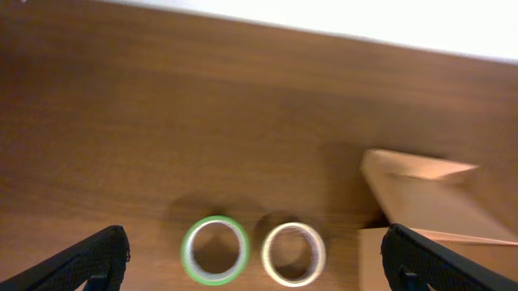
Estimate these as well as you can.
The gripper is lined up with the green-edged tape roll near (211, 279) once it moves 6 centimeters left and 24 centimeters down.
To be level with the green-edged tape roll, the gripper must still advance 17 centimeters.
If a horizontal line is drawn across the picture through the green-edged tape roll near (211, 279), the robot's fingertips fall above it.
